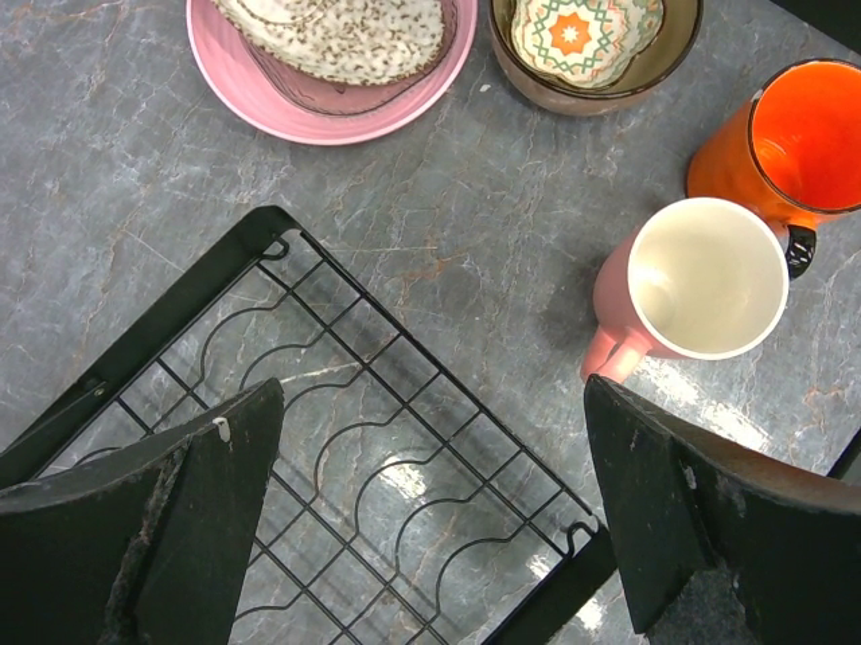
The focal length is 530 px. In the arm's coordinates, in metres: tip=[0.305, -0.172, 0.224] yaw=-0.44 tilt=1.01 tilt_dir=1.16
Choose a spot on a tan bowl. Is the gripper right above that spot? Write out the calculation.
Tan bowl: pixel (670, 46)
Spot straight below the gripper: (449, 390)
Offset right in the image ≈ 0.141 m
Offset up in the image ≈ 0.212 m
Image right, in the arm's axes = (cos(yaw), sin(yaw)) = (cos(-0.44), sin(-0.44)) = (0.905, -0.426)
Image up, in the arm's axes = (-sin(yaw), cos(yaw)) = (0.426, 0.905)
Move = offset right · image right + offset up · image up = 0.141 · (0.905, -0.426) + 0.212 · (0.426, 0.905) = (0.218, 0.132) m
Target = tip + move = (0.305, -0.172) + (0.218, 0.132) = (0.523, -0.040) m
Length of the move = √(0.218² + 0.132²) = 0.255 m
Lined up (within 0.02 m)? 0.255 ≥ 0.02, so no
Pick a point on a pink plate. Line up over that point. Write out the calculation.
Pink plate: pixel (232, 73)
Spot straight below the gripper: (449, 390)
Offset right in the image ≈ -0.146 m
Offset up in the image ≈ 0.215 m
Image right, in the arm's axes = (cos(yaw), sin(yaw)) = (cos(-0.44), sin(-0.44)) = (0.905, -0.426)
Image up, in the arm's axes = (-sin(yaw), cos(yaw)) = (0.426, 0.905)
Move = offset right · image right + offset up · image up = -0.146 · (0.905, -0.426) + 0.215 · (0.426, 0.905) = (-0.041, 0.257) m
Target = tip + move = (0.305, -0.172) + (-0.041, 0.257) = (0.264, 0.085) m
Length of the move = √((-0.041)² + 0.257²) = 0.260 m
Lined up before the move (within 0.02 m)? 0.260 ≥ 0.02, so no
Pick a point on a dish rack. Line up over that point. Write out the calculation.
Dish rack: pixel (413, 524)
Spot straight below the gripper: (449, 390)
Offset right in the image ≈ -0.024 m
Offset up in the image ≈ -0.089 m
Image right, in the arm's axes = (cos(yaw), sin(yaw)) = (cos(-0.44), sin(-0.44)) = (0.905, -0.426)
Image up, in the arm's axes = (-sin(yaw), cos(yaw)) = (0.426, 0.905)
Move = offset right · image right + offset up · image up = -0.024 · (0.905, -0.426) + (-0.089) · (0.426, 0.905) = (-0.060, -0.070) m
Target = tip + move = (0.305, -0.172) + (-0.060, -0.070) = (0.245, -0.242) m
Length of the move = √((-0.060)² + (-0.070)²) = 0.092 m
Lined up before the move (within 0.02 m)? 0.092 ≥ 0.02, so no
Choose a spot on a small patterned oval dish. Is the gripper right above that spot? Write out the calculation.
Small patterned oval dish: pixel (584, 43)
Spot straight below the gripper: (449, 390)
Offset right in the image ≈ 0.097 m
Offset up in the image ≈ 0.241 m
Image right, in the arm's axes = (cos(yaw), sin(yaw)) = (cos(-0.44), sin(-0.44)) = (0.905, -0.426)
Image up, in the arm's axes = (-sin(yaw), cos(yaw)) = (0.426, 0.905)
Move = offset right · image right + offset up · image up = 0.097 · (0.905, -0.426) + 0.241 · (0.426, 0.905) = (0.190, 0.177) m
Target = tip + move = (0.305, -0.172) + (0.190, 0.177) = (0.495, 0.005) m
Length of the move = √(0.190² + 0.177²) = 0.260 m
Lined up (within 0.02 m)? 0.260 ≥ 0.02, so no
